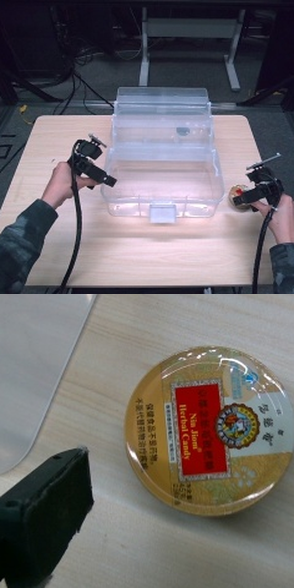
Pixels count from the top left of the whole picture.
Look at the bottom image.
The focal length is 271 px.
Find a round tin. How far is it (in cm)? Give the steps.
Location: (209, 429)
Edge pixels: (150, 490), (270, 370)
Size in the image = sqrt((270 - 150)^2 + (490 - 370)^2) = 170 px
Real size: about 6.9 cm
Distance = focal length * real size / size in the image = 271 * 6.9 / 170 = 11.0 cm
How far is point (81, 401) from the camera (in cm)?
14.0
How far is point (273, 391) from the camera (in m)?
0.11
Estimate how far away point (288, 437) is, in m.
0.11
